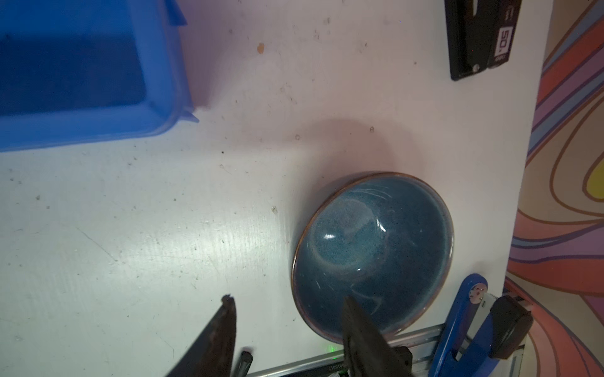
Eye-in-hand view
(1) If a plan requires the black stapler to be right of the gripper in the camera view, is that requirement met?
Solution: yes
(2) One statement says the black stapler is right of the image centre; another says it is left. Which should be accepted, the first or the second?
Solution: the first
